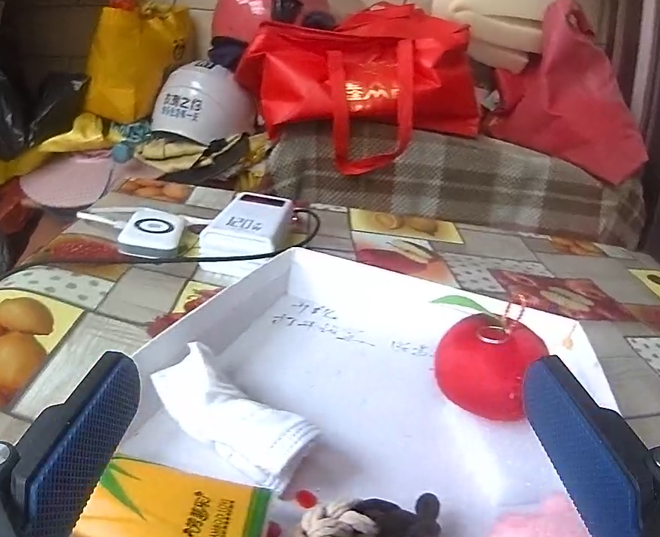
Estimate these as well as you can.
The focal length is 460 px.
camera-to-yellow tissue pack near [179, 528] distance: 0.138 m
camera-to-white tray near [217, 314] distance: 0.285 m
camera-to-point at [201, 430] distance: 0.199 m
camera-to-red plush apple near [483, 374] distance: 0.226 m
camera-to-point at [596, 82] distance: 0.709 m
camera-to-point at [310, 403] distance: 0.262 m
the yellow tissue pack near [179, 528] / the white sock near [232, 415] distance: 0.064 m
